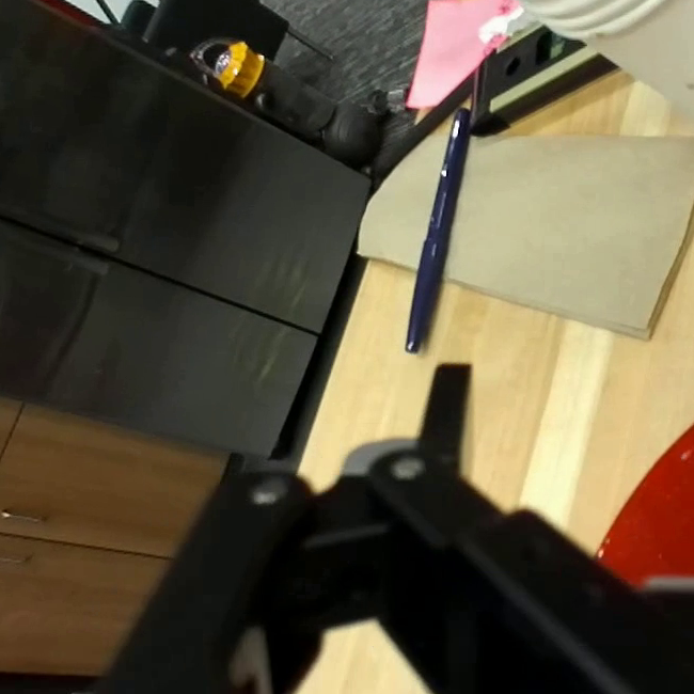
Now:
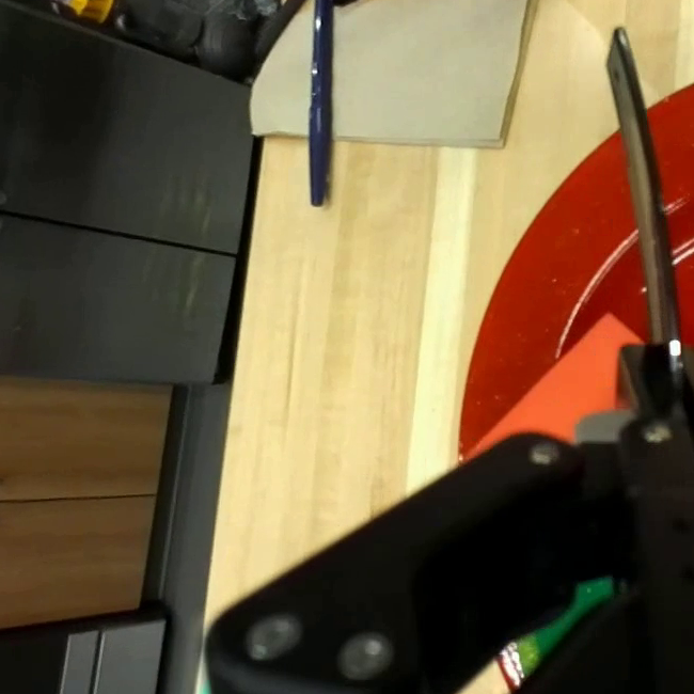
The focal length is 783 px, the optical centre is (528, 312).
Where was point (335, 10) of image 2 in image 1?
[472, 139]
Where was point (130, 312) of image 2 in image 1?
[208, 372]
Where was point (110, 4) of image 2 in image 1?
[254, 83]
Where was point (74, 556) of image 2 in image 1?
[96, 610]
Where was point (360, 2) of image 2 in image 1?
[501, 136]
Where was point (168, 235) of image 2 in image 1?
[259, 303]
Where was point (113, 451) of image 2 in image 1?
[160, 508]
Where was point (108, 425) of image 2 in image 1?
[161, 481]
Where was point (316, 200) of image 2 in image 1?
[411, 344]
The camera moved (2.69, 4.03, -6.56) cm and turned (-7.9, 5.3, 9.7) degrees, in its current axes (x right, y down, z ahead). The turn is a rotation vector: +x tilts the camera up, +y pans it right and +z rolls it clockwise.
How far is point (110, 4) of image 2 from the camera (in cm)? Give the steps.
Match in image 1: (254, 83)
Lens distortion: small
Corrected for the turn = (254, 83) rotated by (7.9, -5.3, -9.7) degrees = (106, 10)
Disparity in y = 10 - 4 = 6 px, too small to triangulate
Depth: about 225.4 cm
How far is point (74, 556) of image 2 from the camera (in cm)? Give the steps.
Match in image 1: (96, 610)
Lens distortion: small
Corrected for the turn = (96, 610) rotated by (7.9, -5.3, -9.7) degrees = (70, 578)
Disparity in y = 578 - 556 = 22 px
Pixels from centre = 578 - 312 = 266 px
Depth = (focal length * move down - pixels from centre * move ahead) / disparity = (783 * 4.03 - 266 * (-6.56)) / 22 = (3155.49 - (-1744.96)) / 22 = 4900.45 / 22 = 222.7 cm
